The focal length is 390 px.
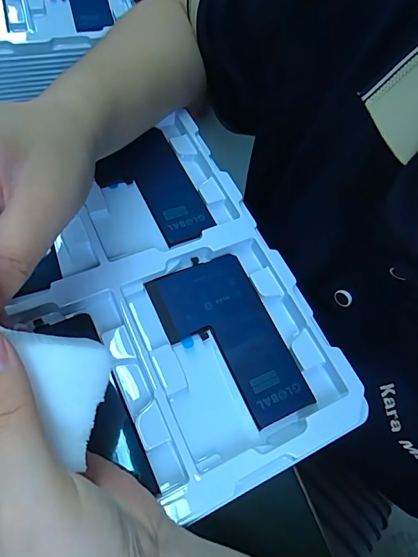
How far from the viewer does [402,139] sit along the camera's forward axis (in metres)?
0.17

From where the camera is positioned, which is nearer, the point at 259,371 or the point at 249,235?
the point at 259,371

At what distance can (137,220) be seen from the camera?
27.6cm

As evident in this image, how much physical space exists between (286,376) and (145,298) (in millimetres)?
100

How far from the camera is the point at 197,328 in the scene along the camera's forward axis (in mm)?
242

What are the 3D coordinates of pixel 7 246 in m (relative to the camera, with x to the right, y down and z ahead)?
(-0.077, -0.012, 0.148)

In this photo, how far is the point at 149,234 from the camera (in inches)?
10.70

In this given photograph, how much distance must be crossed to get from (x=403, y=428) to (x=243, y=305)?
4.65 inches

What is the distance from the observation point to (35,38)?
0.36 meters

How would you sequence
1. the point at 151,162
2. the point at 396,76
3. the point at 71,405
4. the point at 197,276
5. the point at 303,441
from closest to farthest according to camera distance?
the point at 71,405, the point at 396,76, the point at 303,441, the point at 197,276, the point at 151,162

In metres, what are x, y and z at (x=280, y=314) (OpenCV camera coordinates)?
(0.048, 0.025, 0.263)

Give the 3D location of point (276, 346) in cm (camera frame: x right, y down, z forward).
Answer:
(4.2, 4.3, 24.4)

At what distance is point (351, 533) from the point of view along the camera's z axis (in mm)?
448

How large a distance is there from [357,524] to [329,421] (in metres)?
0.33

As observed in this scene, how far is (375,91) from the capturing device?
7.44 inches

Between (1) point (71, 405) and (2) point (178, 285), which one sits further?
(2) point (178, 285)

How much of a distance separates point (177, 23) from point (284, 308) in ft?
0.78

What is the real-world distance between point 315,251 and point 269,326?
0.06 m

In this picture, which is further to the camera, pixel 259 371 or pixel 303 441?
pixel 259 371

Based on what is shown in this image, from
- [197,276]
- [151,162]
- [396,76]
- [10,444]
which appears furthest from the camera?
[151,162]

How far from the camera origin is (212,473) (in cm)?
20.1

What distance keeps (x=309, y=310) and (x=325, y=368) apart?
38mm

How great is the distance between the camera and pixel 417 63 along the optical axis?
0.580ft
